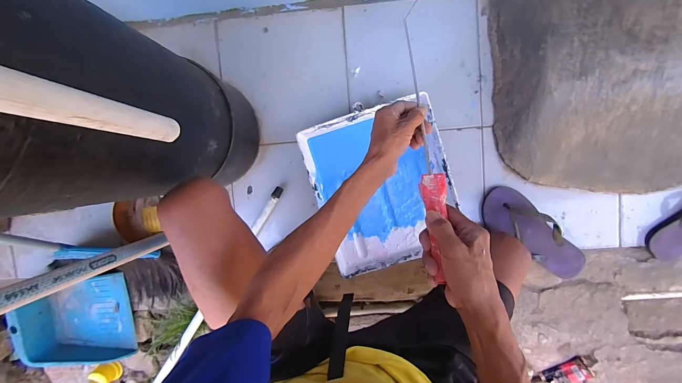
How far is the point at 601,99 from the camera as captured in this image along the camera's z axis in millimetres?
592

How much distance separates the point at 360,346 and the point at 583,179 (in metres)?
0.610

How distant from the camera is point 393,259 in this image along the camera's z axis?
65.6 centimetres

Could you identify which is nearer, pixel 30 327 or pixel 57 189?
pixel 57 189

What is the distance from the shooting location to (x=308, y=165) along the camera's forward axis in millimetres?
645

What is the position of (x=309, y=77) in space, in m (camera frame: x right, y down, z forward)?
(-0.073, -0.267, 0.690)

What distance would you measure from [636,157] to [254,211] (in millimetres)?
856

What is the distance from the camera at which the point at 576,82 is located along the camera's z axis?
585mm

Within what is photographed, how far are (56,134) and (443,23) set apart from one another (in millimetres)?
700

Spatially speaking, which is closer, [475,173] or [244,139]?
[244,139]

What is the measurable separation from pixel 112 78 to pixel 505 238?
0.690 metres

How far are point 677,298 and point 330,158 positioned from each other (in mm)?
897

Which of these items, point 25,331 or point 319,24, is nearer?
point 319,24

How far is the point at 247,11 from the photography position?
0.684m

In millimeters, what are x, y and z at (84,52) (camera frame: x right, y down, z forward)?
(-233, -126, 268)

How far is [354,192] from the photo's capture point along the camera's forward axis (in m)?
0.392

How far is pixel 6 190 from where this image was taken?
0.238 m

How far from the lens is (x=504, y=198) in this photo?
69.1cm

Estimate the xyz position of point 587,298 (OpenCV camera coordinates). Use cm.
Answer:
(59.1, 25.6, 70.7)

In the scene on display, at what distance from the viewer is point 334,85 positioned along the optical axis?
689mm

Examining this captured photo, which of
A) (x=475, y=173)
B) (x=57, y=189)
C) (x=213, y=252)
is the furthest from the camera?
(x=475, y=173)

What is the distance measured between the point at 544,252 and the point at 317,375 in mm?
575

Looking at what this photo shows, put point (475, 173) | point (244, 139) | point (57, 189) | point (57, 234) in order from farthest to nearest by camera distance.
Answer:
point (57, 234), point (475, 173), point (244, 139), point (57, 189)
